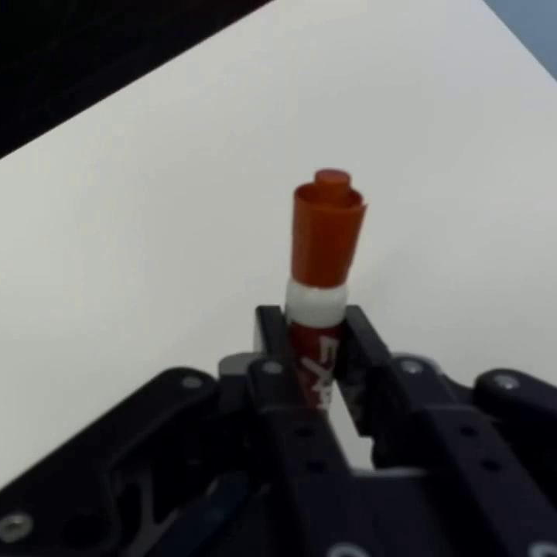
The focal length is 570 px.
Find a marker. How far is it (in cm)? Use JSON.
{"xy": [327, 217], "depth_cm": 14.0}
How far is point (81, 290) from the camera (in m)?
0.297
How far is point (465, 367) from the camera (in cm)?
34.1
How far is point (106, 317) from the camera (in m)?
0.296
